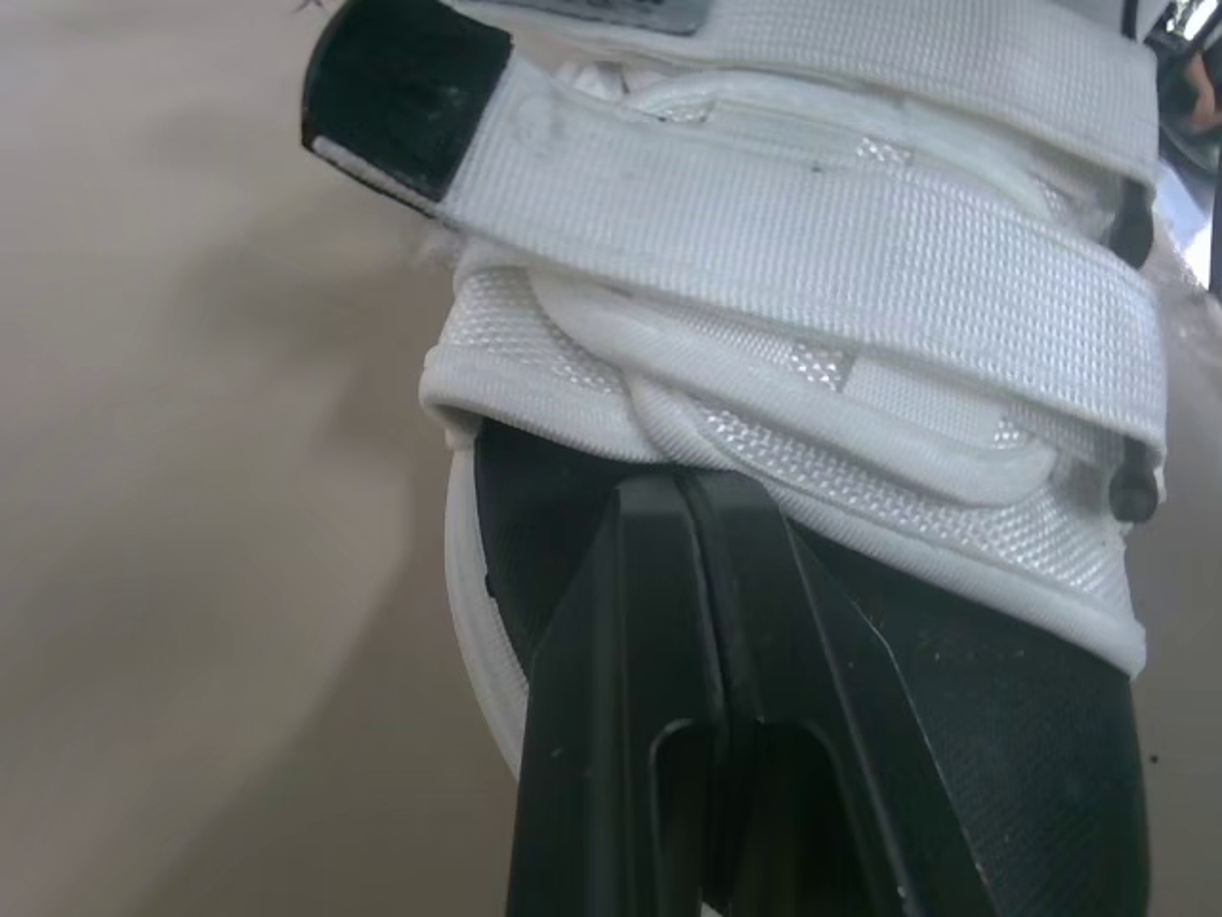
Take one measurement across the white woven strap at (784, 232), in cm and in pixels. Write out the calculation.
Physical size ≈ 8.9 cm
Endpoints: (474, 140), (1160, 345)
Size in the image = √((1160 - 474)² + (345 - 140)²) = 716 px
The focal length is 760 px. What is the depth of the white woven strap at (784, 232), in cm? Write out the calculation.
Depth = focal length · physical size / size in the image = 760 · 8.9 / 716 = 9.4 cm
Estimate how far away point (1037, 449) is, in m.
0.092
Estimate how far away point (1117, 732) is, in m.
0.088
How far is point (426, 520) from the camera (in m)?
0.112
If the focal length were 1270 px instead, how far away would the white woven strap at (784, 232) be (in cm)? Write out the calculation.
Depth = focal length · physical size / size in the image = 1270 · 8.9 / 716 = 15.8 cm
